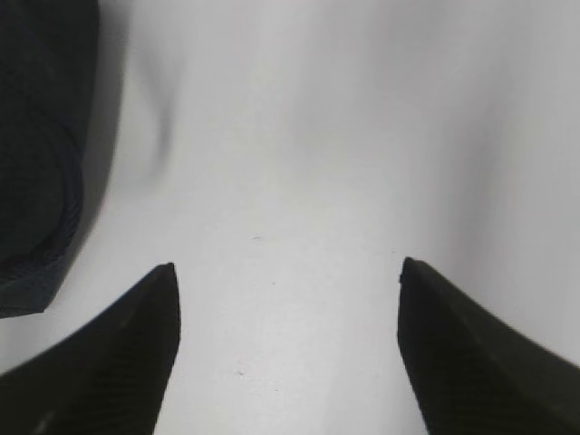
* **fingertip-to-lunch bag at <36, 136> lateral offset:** Left by 0.148 m
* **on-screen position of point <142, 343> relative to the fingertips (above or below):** Below
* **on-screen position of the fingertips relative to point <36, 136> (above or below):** Below
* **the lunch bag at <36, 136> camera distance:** 0.270 m
